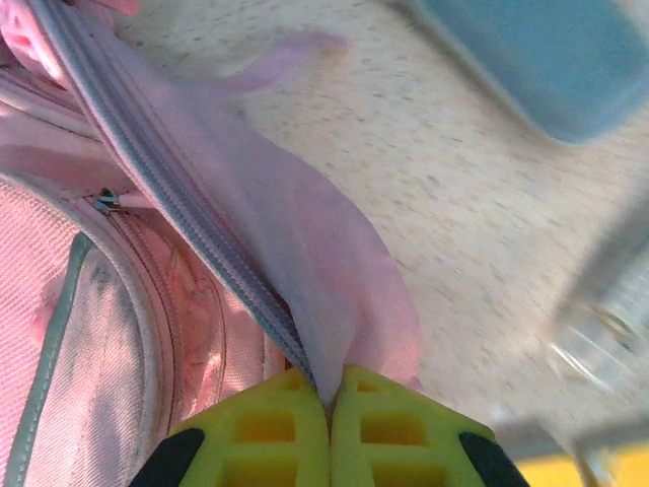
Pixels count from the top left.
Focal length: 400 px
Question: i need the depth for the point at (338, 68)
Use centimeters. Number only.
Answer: 26.6

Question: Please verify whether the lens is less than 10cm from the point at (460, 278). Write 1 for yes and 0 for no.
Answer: 0

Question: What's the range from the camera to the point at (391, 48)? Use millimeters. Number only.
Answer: 262

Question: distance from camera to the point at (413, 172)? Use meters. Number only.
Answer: 0.257

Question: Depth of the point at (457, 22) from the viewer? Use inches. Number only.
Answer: 9.0

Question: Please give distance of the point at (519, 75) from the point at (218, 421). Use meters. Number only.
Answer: 0.235

